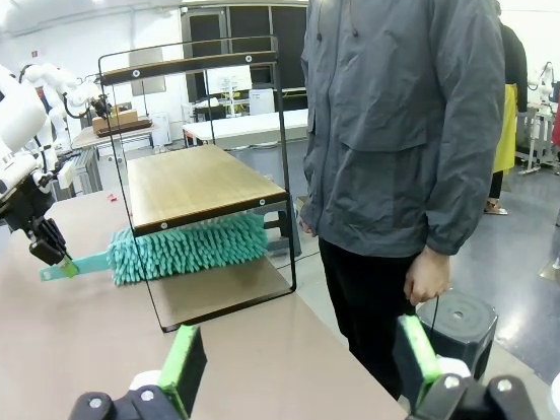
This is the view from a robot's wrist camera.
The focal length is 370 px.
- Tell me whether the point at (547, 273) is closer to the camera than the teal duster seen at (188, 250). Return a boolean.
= false
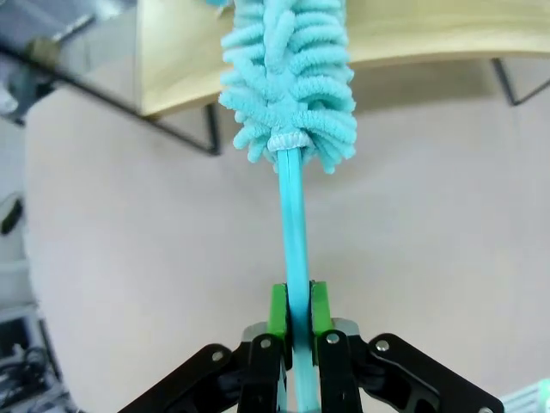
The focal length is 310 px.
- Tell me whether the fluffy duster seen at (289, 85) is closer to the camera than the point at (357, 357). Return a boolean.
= false
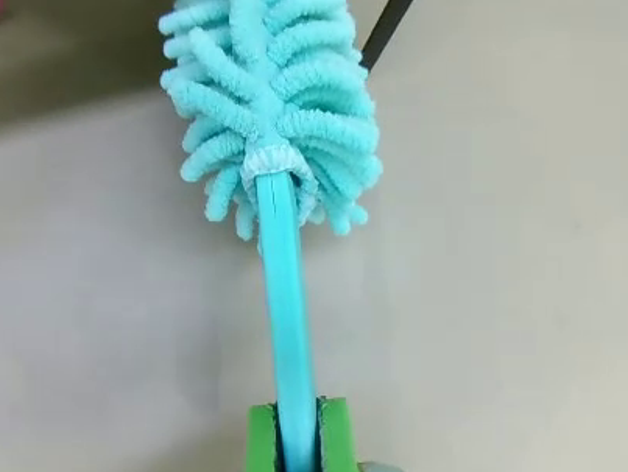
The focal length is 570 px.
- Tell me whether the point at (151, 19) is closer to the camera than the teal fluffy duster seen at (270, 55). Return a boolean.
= false
